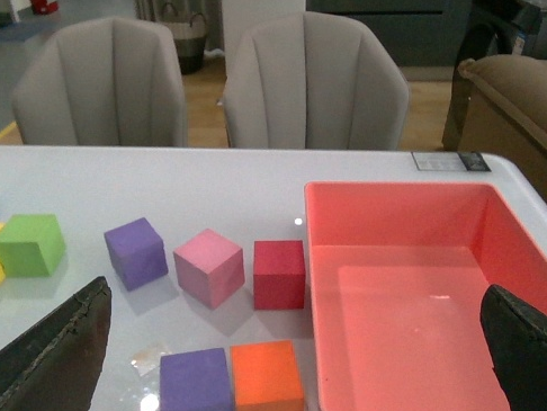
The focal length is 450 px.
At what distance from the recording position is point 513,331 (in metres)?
0.090

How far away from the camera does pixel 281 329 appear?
0.532m

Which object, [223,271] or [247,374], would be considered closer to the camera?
[247,374]

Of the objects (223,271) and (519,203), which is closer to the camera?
(223,271)

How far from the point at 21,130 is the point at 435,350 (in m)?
1.047

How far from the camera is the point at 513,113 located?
54.54 inches

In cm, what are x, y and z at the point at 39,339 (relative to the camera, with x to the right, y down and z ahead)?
(-4.1, 2.3, 7.6)

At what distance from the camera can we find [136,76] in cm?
106.3

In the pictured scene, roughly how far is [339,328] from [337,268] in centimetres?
10.3

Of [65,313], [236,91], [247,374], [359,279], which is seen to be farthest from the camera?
[236,91]

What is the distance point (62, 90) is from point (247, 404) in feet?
3.207

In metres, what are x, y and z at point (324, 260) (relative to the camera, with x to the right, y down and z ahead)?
(0.071, 0.076, 0.625)

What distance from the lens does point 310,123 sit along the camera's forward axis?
3.575 feet

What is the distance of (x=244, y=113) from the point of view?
1.000 metres

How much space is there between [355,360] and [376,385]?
35 millimetres

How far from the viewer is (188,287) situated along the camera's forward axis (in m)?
0.570

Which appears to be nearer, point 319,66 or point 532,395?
point 532,395

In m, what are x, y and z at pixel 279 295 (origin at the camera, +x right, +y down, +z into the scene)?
(0.007, 0.108, 0.541)

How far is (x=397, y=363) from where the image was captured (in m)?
0.489

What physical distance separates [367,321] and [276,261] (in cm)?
12.9

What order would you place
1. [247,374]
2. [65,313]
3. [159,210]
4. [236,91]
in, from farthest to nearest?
[236,91], [159,210], [247,374], [65,313]

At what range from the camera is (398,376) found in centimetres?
47.4

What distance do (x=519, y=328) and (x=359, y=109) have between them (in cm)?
102.8
